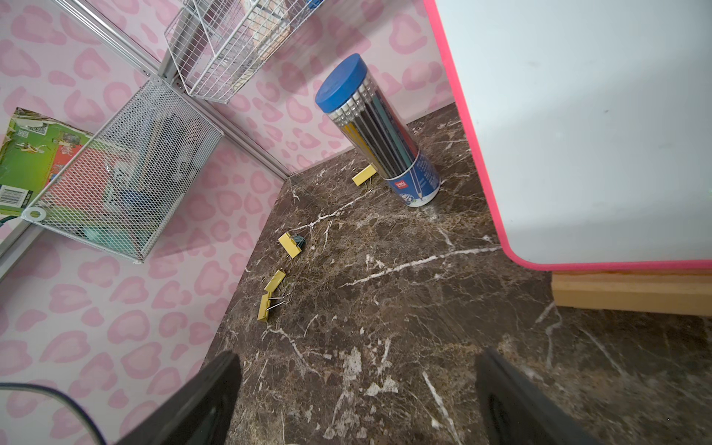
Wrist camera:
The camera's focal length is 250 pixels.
the spot at pixel x=452, y=65 depth (cm):
15.4
the spot at pixel x=519, y=187-to-spot at pixel x=398, y=325 depth gap (cm):
14.2
depth to the spot at pixel x=420, y=237 (cm):
35.9
viewer distance to the spot at pixel x=156, y=310 (cm):
60.1
